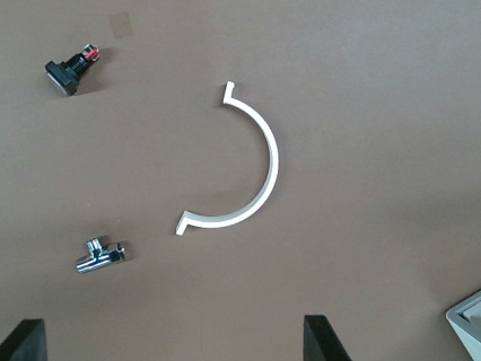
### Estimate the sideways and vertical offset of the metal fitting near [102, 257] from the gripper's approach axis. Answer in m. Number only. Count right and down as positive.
-0.116, 0.089

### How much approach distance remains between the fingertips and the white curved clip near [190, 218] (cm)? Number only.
36.5

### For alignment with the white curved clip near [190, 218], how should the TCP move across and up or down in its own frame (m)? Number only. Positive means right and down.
-0.008, 0.038

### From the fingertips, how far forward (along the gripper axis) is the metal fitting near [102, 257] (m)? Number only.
0.368

